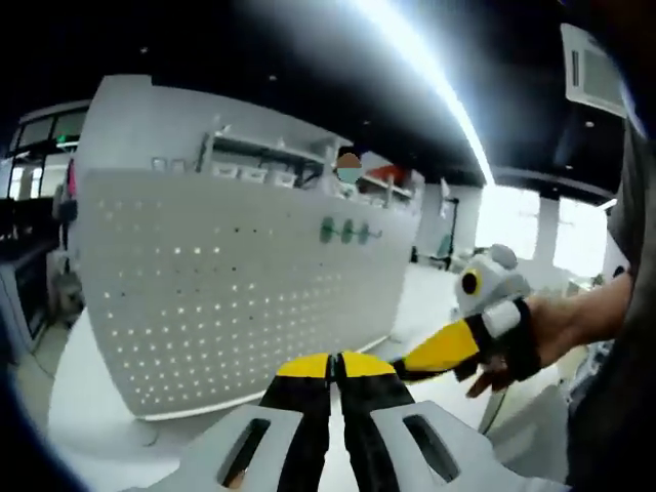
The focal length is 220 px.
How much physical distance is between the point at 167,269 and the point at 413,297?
1.048 meters

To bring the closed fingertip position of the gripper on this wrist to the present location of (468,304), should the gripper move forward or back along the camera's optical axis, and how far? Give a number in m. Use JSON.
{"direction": "forward", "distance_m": 0.066}

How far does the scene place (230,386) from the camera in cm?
28.4

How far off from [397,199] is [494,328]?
180.26 inches

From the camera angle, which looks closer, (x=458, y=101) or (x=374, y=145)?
(x=458, y=101)

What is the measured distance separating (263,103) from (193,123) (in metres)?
1.033

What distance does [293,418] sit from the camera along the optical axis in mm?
51

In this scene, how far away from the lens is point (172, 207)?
0.196m

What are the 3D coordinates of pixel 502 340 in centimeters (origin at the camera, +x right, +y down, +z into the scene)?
(11.9, 6.3, 10.7)

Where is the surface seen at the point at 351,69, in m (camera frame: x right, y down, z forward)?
(0.220, -2.023, 1.796)

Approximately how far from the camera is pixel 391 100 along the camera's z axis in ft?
7.703

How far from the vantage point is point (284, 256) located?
31.8 centimetres

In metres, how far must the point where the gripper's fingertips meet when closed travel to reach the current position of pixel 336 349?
0.376

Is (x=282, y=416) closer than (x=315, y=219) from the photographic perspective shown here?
Yes

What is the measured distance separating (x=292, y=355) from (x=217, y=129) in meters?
2.301

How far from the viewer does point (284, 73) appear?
1.863 metres

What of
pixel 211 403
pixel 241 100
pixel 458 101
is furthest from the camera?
pixel 241 100

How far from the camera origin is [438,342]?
4.53 inches

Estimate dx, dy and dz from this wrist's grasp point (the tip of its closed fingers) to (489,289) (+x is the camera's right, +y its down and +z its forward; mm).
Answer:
(155, -13, 43)

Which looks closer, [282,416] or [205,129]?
[282,416]

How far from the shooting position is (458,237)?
14.763ft

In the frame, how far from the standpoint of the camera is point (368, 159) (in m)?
4.003

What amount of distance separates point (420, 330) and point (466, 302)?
1.836 ft

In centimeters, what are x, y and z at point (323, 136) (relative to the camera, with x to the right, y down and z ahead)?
(-13.2, -189.4, 327.3)

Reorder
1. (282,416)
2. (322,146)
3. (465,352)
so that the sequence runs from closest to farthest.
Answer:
(282,416)
(465,352)
(322,146)

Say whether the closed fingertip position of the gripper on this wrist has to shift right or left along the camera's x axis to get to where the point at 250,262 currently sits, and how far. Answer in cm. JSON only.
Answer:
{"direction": "left", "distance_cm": 10.7}

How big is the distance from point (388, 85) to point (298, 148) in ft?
5.322
